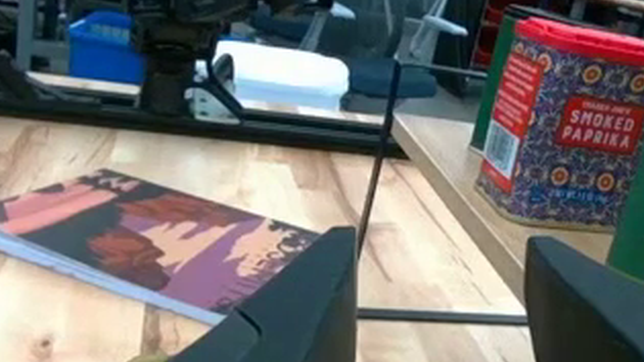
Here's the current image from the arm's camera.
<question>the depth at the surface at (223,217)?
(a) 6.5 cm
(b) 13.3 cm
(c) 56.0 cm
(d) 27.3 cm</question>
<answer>(c) 56.0 cm</answer>
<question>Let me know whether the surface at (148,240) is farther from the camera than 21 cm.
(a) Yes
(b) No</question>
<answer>(a) Yes</answer>
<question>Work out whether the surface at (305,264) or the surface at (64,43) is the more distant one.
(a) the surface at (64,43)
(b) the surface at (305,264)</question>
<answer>(a) the surface at (64,43)</answer>
